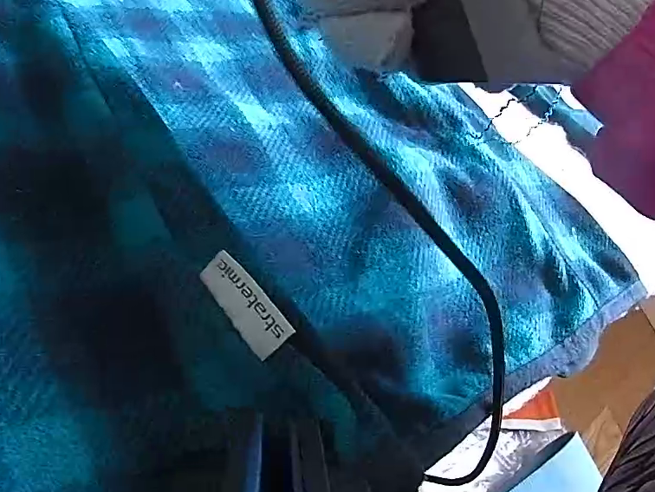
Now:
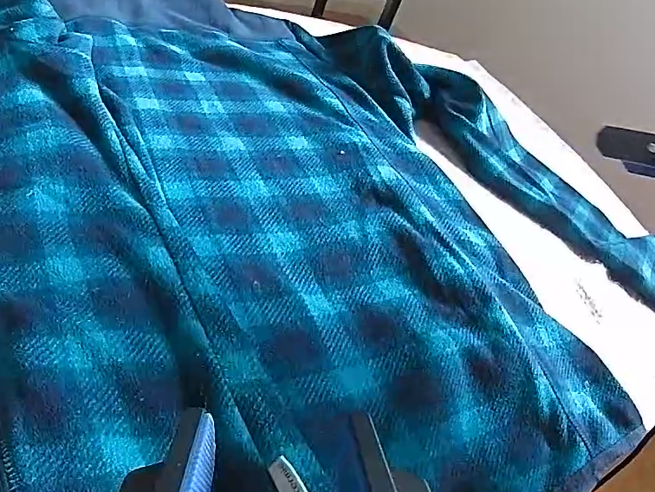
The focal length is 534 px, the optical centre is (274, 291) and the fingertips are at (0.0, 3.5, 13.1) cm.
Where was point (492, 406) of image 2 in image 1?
[478, 240]
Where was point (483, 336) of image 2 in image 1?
[458, 161]
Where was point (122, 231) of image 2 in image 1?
[10, 19]
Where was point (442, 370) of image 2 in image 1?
[416, 189]
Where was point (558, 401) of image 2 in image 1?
[551, 241]
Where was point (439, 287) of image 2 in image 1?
[400, 107]
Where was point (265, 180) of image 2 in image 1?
out of view
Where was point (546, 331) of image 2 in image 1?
[523, 169]
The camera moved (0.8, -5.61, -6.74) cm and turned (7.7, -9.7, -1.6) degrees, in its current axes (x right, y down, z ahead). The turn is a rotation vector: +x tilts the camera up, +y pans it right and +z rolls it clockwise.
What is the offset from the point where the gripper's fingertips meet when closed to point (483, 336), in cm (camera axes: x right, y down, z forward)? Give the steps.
In image 1: (458, 161)
Lens distortion: too large to triangulate
Depth by eye ~ 30.8 cm
Right of the camera ~ 12.8 cm
Down from the camera ~ 2.8 cm
Offset = (right, down, depth) - fingertips = (12.8, 2.8, 30.8) - (0.0, 3.5, 13.1) = (12.8, -0.7, 17.7) cm
Between the fingers? no
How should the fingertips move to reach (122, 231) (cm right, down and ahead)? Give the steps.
In image 1: (10, 19)
Lens distortion: too large to triangulate
Depth by eye ~ 28.0 cm
Right of the camera ~ -8.3 cm
Down from the camera ~ -3.2 cm
Offset = (right, down, depth) - fingertips = (-8.3, -3.2, 28.0) - (0.0, 3.5, 13.1) = (-8.3, -6.7, 14.9) cm
Between the fingers? no
